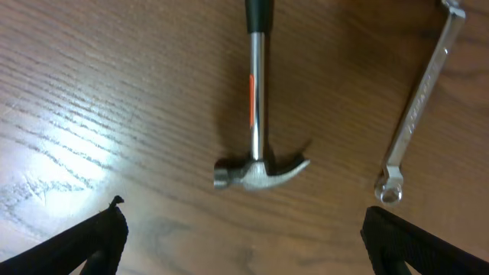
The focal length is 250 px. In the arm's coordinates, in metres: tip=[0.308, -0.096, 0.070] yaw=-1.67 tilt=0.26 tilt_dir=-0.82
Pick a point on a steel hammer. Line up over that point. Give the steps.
Steel hammer: pixel (257, 174)
Where the gripper would land: (222, 158)
Offset right in the image ~ 0.022 m
Offset up in the image ~ -0.008 m
Image right, in the arm's axes = (cos(yaw), sin(yaw)) = (cos(-1.67), sin(-1.67)) = (-0.099, -0.995)
Image up, in the arm's axes = (-sin(yaw), cos(yaw)) = (0.995, -0.099)
Move = offset right * image right + offset up * image up = 0.022 * (-0.099, -0.995) + (-0.008) * (0.995, -0.099) = (-0.010, -0.021) m
New position = tip + move = (0.308, -0.096) + (-0.010, -0.021) = (0.298, -0.117) m
Length of the move = sqrt((-0.010)**2 + (-0.021)**2) = 0.023 m
Already lined up (within 0.02 m)? 0.023 >= 0.02, so no
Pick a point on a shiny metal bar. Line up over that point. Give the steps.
Shiny metal bar: pixel (257, 76)
Where the gripper would land: (222, 158)
Offset right in the image ~ 0.022 m
Offset up in the image ~ 0.056 m
Image right, in the arm's axes = (cos(yaw), sin(yaw)) = (cos(-1.67), sin(-1.67)) = (-0.099, -0.995)
Image up, in the arm's axes = (-sin(yaw), cos(yaw)) = (0.995, -0.099)
Move = offset right * image right + offset up * image up = 0.022 * (-0.099, -0.995) + 0.056 * (0.995, -0.099) = (0.054, -0.027) m
New position = tip + move = (0.308, -0.096) + (0.054, -0.027) = (0.362, -0.123) m
Length of the move = sqrt(0.054**2 + (-0.027)**2) = 0.060 m
Already lined up (within 0.02 m)? 0.060 >= 0.02, so no
